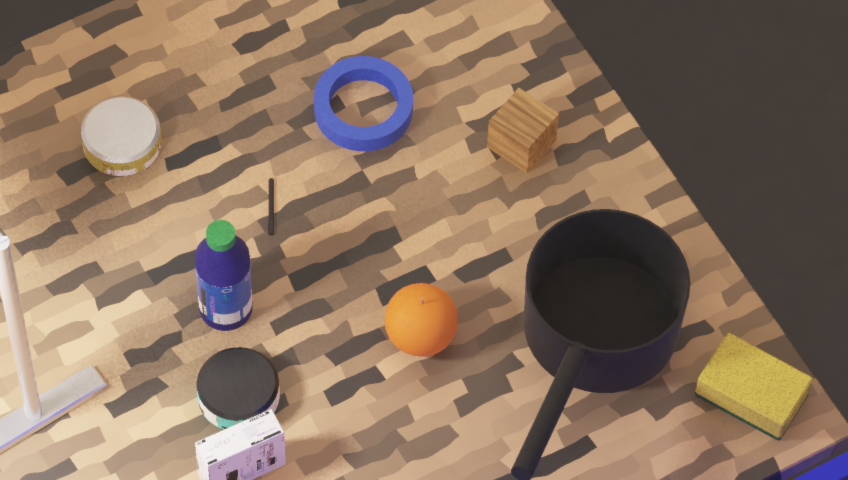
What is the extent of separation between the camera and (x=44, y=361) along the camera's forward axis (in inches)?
126.42

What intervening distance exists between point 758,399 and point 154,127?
2.339ft

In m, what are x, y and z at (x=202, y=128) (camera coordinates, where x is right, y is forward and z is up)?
(-0.242, 3.358, 0.122)

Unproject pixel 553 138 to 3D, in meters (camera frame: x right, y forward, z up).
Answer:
(0.141, 3.349, 0.111)

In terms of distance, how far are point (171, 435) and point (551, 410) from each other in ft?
1.319

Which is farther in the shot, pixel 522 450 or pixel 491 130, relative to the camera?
pixel 491 130

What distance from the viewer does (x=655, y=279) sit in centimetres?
327.1

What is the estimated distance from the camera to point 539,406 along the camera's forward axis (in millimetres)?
3197

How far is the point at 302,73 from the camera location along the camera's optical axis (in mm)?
3397

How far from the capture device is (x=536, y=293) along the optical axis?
10.695 ft

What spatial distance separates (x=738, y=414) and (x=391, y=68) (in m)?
0.550

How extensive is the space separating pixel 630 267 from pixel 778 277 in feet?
2.883

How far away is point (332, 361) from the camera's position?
3.218 metres

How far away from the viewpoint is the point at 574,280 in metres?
3.269

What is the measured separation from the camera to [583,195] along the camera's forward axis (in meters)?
3.326

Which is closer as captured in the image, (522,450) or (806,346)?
(522,450)

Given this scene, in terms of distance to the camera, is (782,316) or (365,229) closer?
(365,229)
